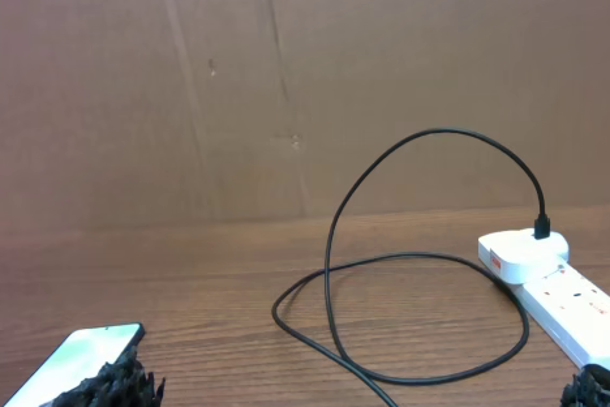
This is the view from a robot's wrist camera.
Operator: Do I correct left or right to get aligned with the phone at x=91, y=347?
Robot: left
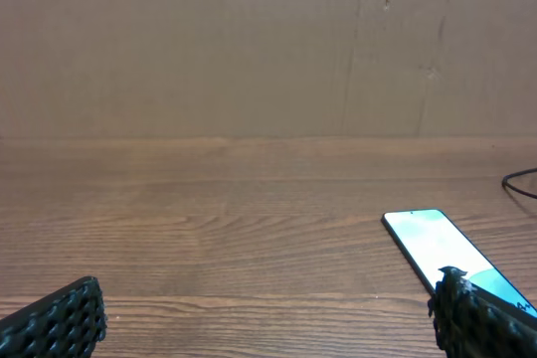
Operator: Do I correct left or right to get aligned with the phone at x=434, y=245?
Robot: right
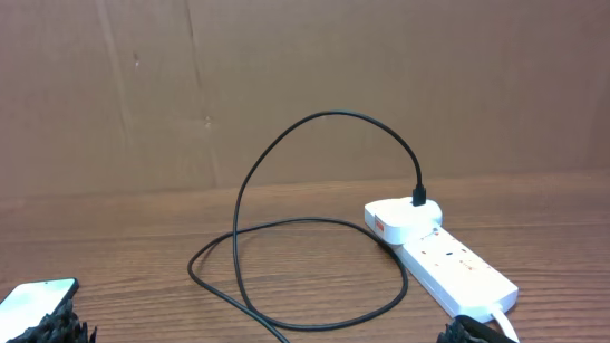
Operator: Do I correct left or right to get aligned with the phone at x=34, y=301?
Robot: left
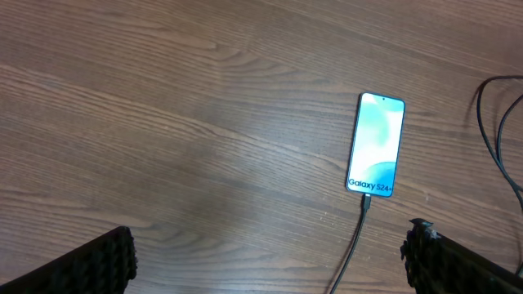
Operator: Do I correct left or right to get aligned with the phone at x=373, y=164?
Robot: right
